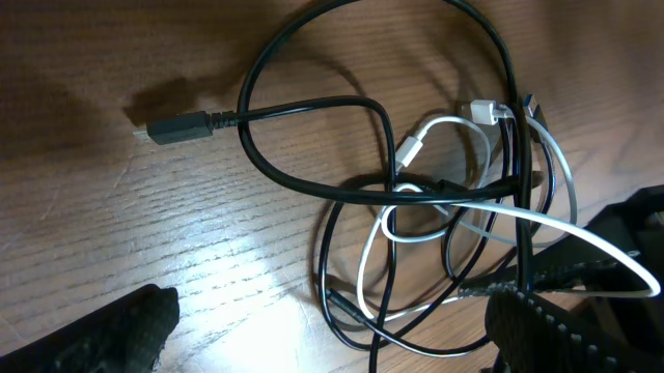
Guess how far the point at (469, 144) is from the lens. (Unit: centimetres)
22.8 centimetres
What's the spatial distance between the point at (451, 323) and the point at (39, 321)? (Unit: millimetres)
258 millimetres
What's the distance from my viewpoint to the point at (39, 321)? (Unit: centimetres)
13.1 centimetres
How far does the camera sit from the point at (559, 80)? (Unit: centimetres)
26.2 centimetres
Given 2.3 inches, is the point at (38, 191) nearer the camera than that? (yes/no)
no
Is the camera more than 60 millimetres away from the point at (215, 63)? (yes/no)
yes
